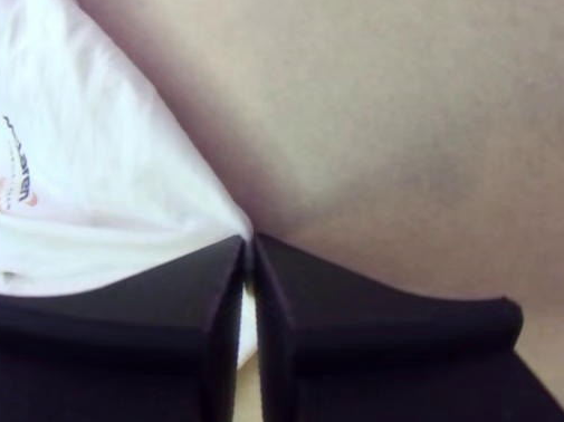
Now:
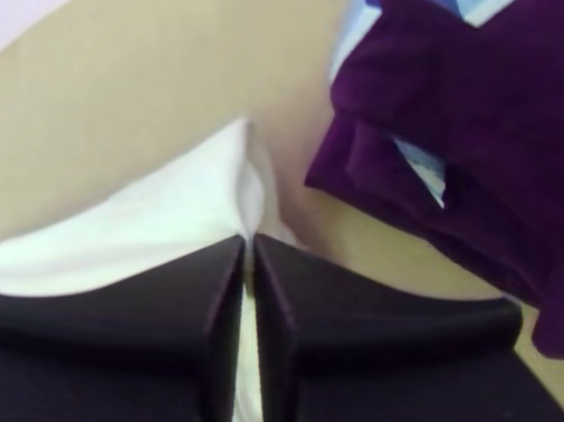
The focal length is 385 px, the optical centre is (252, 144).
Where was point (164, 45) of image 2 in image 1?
out of view
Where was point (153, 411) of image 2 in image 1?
on the gripper
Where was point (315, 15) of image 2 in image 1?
out of view
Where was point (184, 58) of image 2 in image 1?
out of view
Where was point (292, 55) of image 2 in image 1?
out of view
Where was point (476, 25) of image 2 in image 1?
out of view
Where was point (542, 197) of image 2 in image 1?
moved
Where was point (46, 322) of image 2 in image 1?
on the gripper
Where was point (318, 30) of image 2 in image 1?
out of view
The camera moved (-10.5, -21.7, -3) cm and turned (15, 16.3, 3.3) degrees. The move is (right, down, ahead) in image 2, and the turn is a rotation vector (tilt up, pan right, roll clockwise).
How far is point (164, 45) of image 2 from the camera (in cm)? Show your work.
Same point in image 1: out of view, so can't triangulate
Depth by eye ≈ 24.7 cm
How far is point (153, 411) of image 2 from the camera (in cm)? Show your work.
Same point in image 1: it moves with the camera, so can't triangulate
Depth by eye ≈ 3.2 cm
